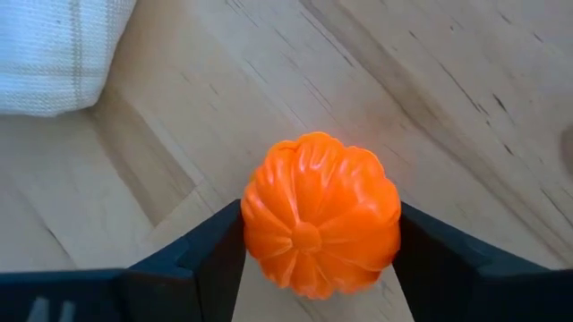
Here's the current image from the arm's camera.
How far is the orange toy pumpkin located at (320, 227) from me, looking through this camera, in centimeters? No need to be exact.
8 cm from the camera.
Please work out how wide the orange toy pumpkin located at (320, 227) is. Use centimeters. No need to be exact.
I'd put it at 5 cm.
